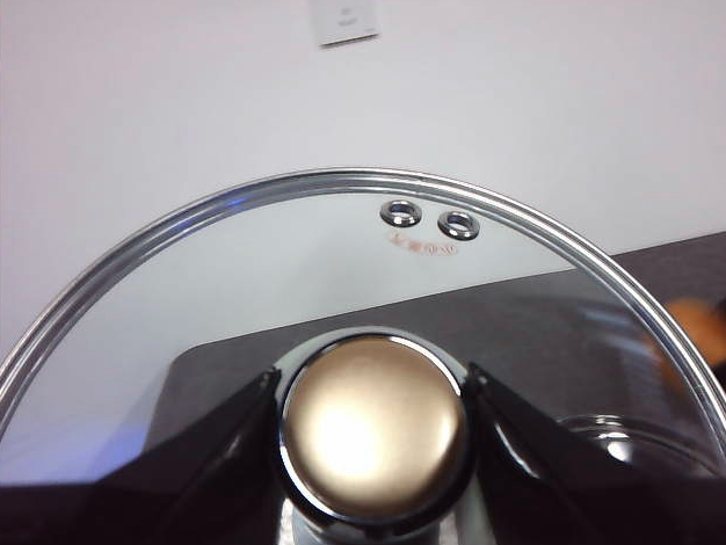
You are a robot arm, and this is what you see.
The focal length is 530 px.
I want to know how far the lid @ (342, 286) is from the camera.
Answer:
Close to 930 mm.
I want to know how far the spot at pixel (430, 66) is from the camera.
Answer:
Close to 806 mm.
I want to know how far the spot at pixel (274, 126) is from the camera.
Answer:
Close to 827 mm.
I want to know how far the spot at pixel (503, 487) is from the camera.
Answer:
Close to 98 mm.
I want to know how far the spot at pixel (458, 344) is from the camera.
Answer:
Close to 748 mm.
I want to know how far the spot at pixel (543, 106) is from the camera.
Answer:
Close to 849 mm.
